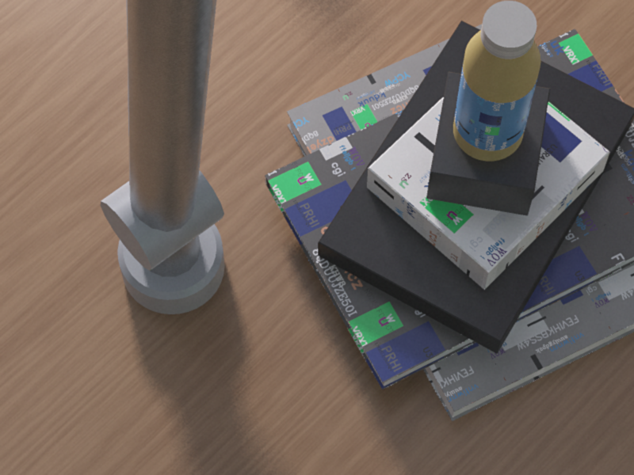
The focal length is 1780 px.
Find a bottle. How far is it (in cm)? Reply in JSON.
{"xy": [498, 83], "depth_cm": 100.9}
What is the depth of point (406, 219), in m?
1.154
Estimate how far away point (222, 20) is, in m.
1.287
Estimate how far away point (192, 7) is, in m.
0.775
